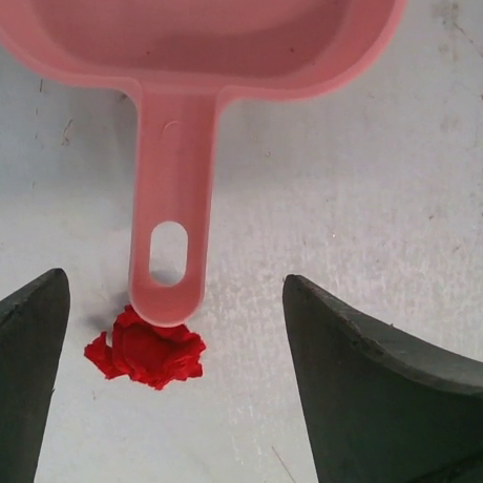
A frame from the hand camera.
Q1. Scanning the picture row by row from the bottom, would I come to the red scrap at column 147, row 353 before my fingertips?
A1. yes

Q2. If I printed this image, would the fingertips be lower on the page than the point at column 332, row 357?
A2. no

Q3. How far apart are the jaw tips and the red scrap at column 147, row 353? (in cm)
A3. 5.8 centimeters

